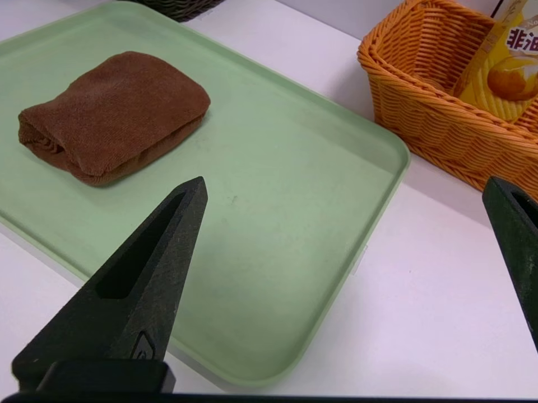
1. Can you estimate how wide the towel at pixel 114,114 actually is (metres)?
0.084 metres
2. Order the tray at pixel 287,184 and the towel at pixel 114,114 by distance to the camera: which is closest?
the towel
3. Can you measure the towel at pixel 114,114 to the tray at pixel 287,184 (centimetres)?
14.0 centimetres
